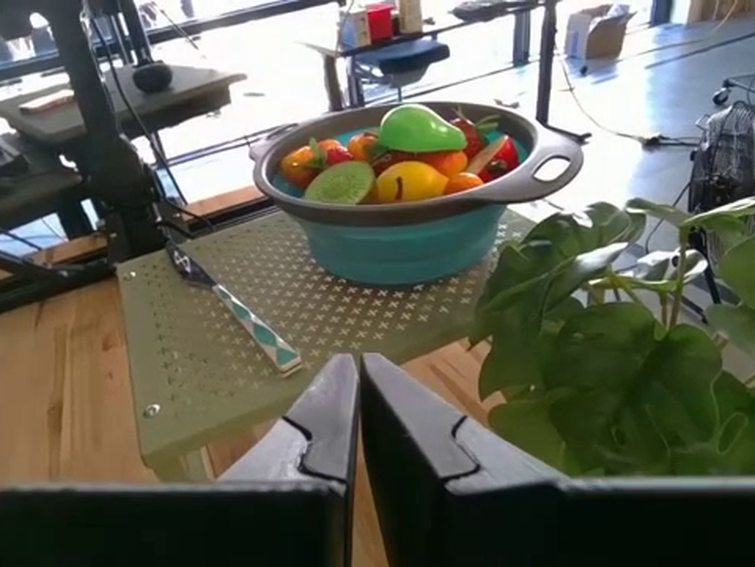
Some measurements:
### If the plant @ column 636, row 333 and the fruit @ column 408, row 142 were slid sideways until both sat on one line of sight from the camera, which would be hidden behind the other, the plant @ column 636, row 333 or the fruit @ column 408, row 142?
the fruit

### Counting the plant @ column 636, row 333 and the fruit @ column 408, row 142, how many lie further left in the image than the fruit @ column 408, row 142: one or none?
none

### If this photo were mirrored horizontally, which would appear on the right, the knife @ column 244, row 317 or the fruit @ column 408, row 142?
the knife

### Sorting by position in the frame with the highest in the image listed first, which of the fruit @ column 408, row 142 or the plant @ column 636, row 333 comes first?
the fruit

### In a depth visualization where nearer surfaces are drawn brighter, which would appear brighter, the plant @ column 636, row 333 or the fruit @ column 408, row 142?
the plant

